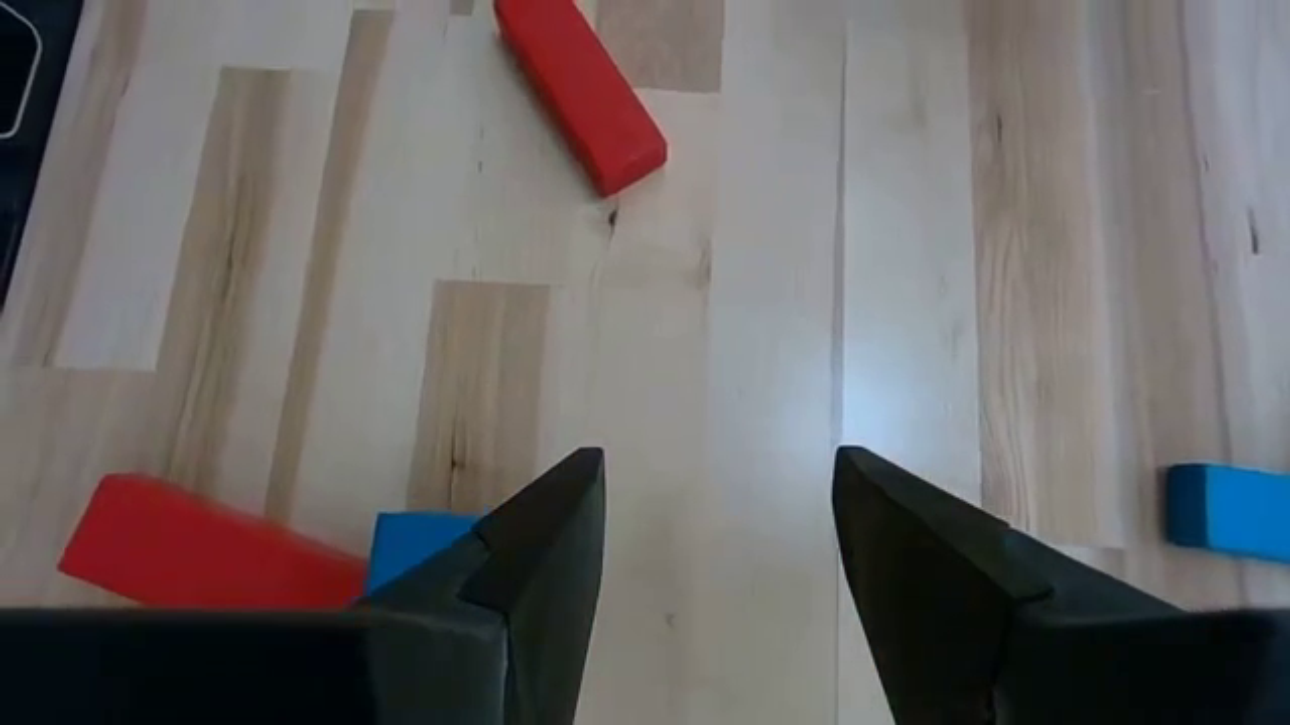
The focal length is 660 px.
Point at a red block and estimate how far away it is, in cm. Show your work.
Pixel: (597, 111)
Edges: (546, 104), (613, 63)
Apparent size = sqrt((613 - 546)^2 + (104 - 63)^2) = 79 px
Real size ≈ 2.6 cm
Depth = focal length * real size / apparent size = 660 * 2.6 / 79 = 21.7 cm
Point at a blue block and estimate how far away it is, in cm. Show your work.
Pixel: (1224, 502)
Edges: (1223, 551), (1235, 467)
Apparent size = sqrt((1235 - 1223)^2 + (551 - 467)^2) = 85 px
Real size ≈ 2.4 cm
Depth = focal length * real size / apparent size = 660 * 2.4 / 85 = 18.6 cm
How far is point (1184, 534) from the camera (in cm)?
19.2
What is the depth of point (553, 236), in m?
0.216
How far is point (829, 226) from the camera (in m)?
0.217
